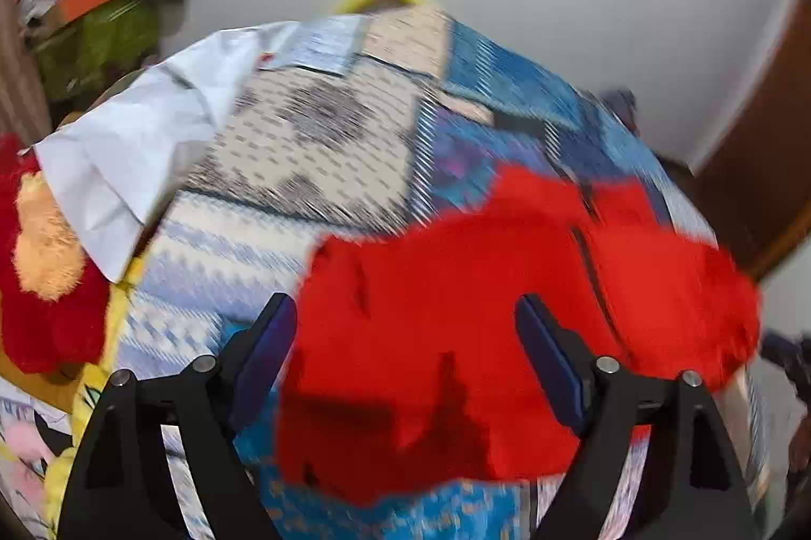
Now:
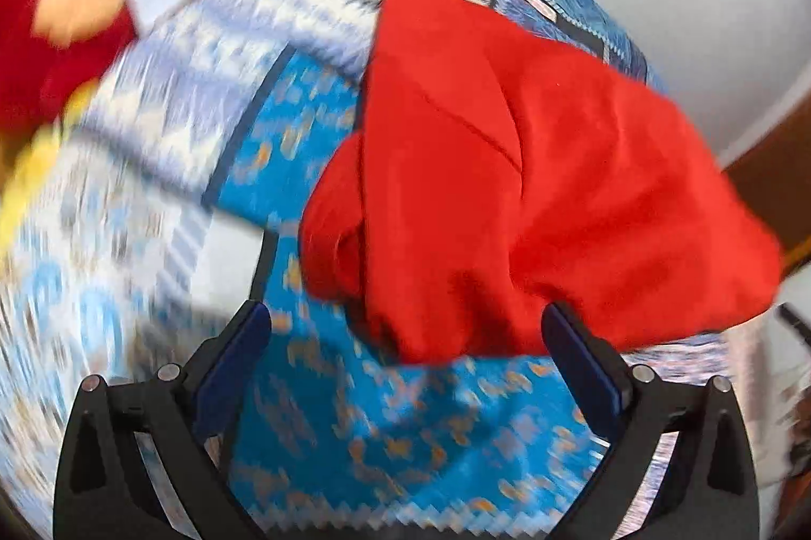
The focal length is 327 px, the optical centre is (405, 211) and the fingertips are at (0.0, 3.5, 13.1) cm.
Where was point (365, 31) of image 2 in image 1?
[289, 258]
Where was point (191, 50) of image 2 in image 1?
[154, 340]
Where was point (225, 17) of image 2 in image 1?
[166, 294]
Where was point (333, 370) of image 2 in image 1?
[317, 528]
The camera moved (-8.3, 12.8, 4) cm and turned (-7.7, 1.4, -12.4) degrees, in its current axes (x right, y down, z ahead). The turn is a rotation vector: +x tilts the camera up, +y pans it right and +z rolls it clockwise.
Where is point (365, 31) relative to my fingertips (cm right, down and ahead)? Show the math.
Same point in image 1: (289, 258)
Lens distortion: too large to triangulate
Estimated depth ≈ 22.9 cm
Right of the camera ≈ -3.2 cm
Down from the camera ≈ -14.2 cm
From the fingertips = (right, down, depth) − fingertips = (-3.2, -14.2, 22.9) − (0.0, 3.5, 13.1) = (-3.2, -17.7, 9.8) cm
Between the fingers? no
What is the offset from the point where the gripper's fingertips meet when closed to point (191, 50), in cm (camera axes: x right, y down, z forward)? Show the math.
Same point in image 1: (154, 340)
Lens distortion: too large to triangulate
Estimated depth ≈ 14.3 cm
Right of the camera ≈ -12.5 cm
Down from the camera ≈ -9.4 cm
From the fingertips = (right, down, depth) − fingertips = (-12.5, -9.4, 14.3) − (0.0, 3.5, 13.1) = (-12.5, -12.9, 1.2) cm
Between the fingers? no
